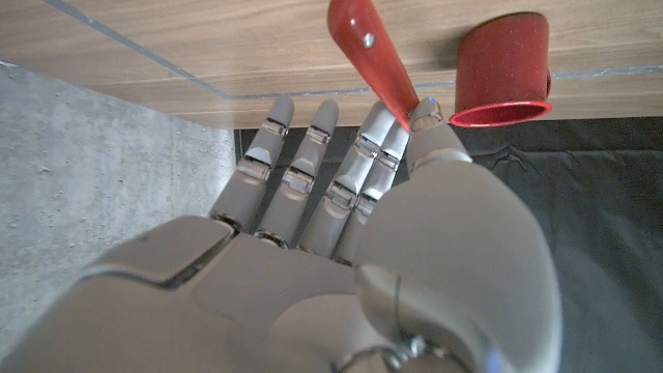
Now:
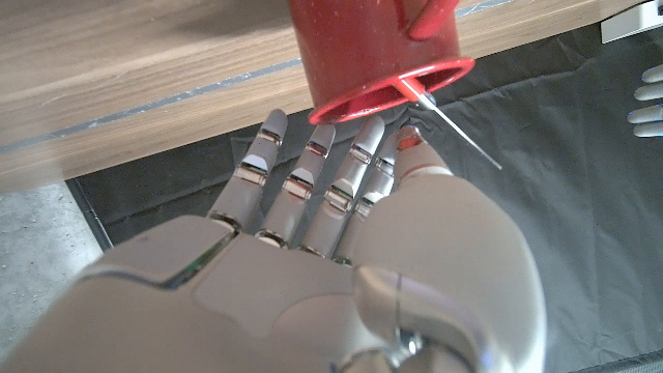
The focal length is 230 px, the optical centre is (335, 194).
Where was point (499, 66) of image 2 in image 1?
[617, 131]
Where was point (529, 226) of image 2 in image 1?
[619, 298]
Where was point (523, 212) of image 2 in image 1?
[614, 281]
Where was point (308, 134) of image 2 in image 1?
hidden
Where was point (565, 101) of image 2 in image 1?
out of view
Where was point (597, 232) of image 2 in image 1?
out of view
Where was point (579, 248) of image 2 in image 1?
out of view
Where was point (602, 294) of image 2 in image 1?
out of view
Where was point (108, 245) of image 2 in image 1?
hidden
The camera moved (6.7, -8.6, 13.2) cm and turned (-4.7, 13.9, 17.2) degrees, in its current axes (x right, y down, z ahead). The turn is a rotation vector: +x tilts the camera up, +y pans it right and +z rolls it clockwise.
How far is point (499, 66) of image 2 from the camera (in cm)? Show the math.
Same point in image 1: (617, 131)
Lens distortion: small, but non-square pixels can throw off triangulation
Estimated depth ≈ 53.1 cm
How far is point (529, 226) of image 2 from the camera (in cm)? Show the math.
Same point in image 1: (619, 298)
Lens distortion: small, but non-square pixels can throw off triangulation
Estimated depth ≈ 58.4 cm
